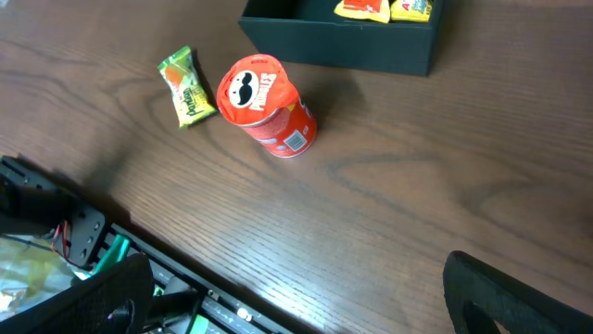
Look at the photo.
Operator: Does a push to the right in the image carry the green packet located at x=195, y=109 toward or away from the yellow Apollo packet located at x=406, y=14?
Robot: Toward
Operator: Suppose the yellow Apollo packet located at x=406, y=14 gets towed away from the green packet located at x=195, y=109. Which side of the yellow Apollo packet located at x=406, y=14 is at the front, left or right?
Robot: Right
